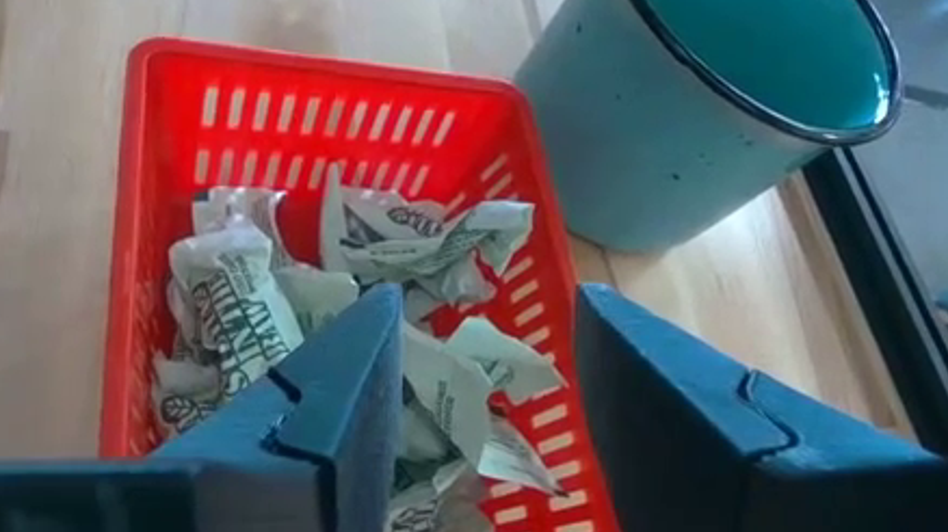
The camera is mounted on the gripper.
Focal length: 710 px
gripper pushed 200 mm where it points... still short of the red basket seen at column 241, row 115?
no
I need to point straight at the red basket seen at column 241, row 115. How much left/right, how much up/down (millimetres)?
left by 66 mm, up by 9 mm
